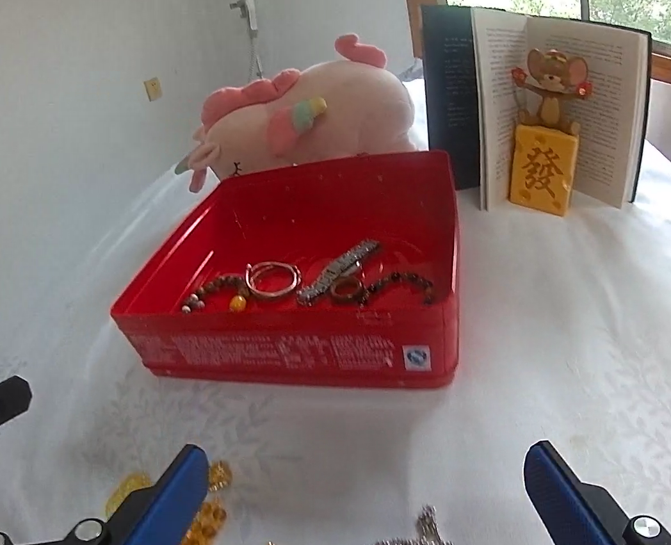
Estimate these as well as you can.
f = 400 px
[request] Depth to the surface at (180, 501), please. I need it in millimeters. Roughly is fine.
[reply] 83 mm
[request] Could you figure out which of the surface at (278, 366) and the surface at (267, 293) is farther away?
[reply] The surface at (267, 293)
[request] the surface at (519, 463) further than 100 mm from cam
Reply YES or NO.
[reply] YES
